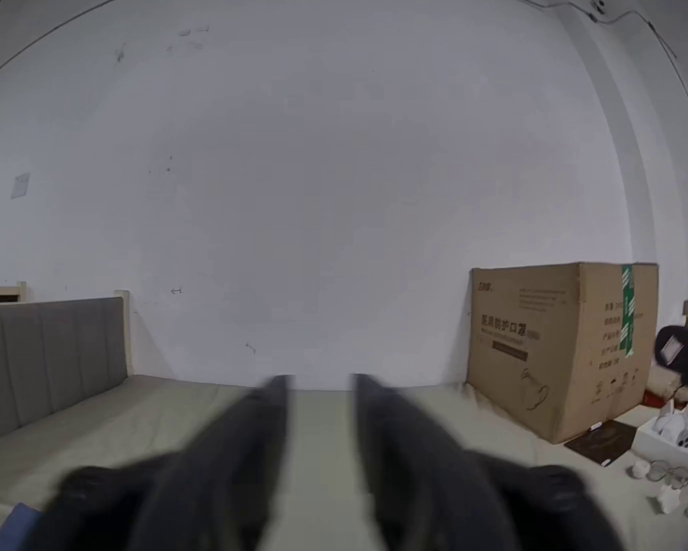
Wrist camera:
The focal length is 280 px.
[request] Depth reading at the point at (182,395)? In metres, please. Reply in plain English.
[reply] That's 0.899 meters.
[request] Depth reading at the point at (251,366)? In metres, please. Reply in plain English.
[reply] That's 1.093 meters.
[request] Depth reading at the point at (464,249)? In metres, please. Reply in plain English.
[reply] That's 1.184 meters.
[request] Depth reading at the point at (383,364)? In metres, please. Reply in plain English.
[reply] That's 1.145 meters.
[request] Depth reading at the point at (336,227)? In metres, please. Reply in plain English.
[reply] That's 1.135 meters.
[request] Depth reading at the point at (560,144)? In metres, please. Reply in plain English.
[reply] That's 1.247 meters.
[request] Not the pixel distance, the real one: how far is the point at (336,227) from the point at (560,144)? In metres, please. Reply in plain English.
[reply] It comes to 1.430 meters.
